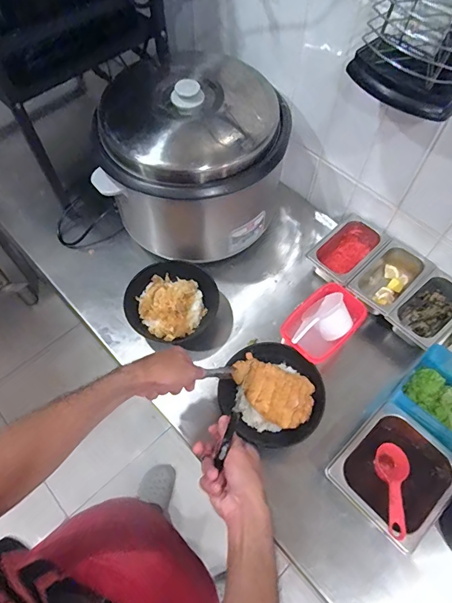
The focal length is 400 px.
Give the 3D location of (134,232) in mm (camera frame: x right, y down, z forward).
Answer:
(-217, -163, 941)

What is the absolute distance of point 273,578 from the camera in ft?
1.512

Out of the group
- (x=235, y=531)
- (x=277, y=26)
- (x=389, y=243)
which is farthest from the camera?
(x=389, y=243)

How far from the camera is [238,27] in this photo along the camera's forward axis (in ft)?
2.795

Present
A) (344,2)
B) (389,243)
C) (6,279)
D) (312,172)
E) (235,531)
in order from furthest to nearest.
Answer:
(6,279)
(312,172)
(389,243)
(344,2)
(235,531)

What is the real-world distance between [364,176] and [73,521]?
0.869 metres

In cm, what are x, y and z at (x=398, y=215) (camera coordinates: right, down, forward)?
(36.1, -18.0, 84.4)

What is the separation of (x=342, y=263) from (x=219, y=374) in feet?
1.366

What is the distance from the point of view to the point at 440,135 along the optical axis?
2.203ft

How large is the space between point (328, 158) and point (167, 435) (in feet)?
3.895

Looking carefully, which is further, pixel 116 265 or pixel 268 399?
pixel 116 265

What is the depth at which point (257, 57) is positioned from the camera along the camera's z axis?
2.850ft

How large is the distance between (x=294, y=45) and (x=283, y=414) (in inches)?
27.31

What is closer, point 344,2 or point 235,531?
point 235,531

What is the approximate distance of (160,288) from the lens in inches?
31.85

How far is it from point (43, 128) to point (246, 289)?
97.7cm

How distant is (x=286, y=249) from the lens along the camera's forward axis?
3.151ft

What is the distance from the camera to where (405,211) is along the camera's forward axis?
0.822 metres

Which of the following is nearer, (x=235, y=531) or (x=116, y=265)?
(x=235, y=531)

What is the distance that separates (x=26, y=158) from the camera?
1.334 metres

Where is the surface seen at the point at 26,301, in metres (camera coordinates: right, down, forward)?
(-0.877, 0.002, 1.739)

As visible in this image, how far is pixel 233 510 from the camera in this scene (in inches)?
20.58

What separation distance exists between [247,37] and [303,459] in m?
0.874
